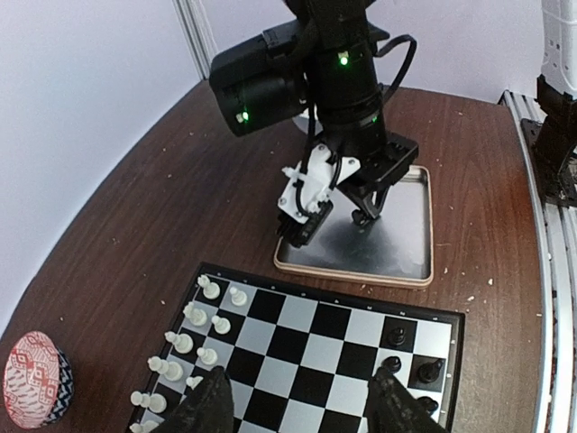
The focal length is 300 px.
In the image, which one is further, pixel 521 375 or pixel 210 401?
pixel 521 375

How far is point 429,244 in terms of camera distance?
1.034 ft

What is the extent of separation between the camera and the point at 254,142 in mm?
473

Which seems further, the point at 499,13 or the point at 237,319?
the point at 499,13

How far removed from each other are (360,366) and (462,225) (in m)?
0.20

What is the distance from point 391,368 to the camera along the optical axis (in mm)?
228

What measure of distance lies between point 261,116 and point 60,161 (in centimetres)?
44.6

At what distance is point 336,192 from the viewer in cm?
38.1

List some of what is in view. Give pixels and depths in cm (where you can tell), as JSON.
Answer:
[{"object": "red patterned bowl", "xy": [32, 379]}, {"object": "wooden-rimmed metal tray", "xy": [401, 230], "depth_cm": 33.3}]

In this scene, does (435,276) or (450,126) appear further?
(450,126)

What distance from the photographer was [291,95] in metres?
0.21

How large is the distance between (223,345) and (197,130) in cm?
41.1

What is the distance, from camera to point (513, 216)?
1.041 feet

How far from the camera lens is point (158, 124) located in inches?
22.82

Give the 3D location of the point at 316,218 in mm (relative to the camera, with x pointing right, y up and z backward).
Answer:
(18, 6, -267)

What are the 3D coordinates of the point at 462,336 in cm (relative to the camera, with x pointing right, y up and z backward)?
(15.2, -10.1, -23.6)

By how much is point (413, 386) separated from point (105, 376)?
325mm

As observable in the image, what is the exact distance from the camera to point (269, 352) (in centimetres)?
25.8
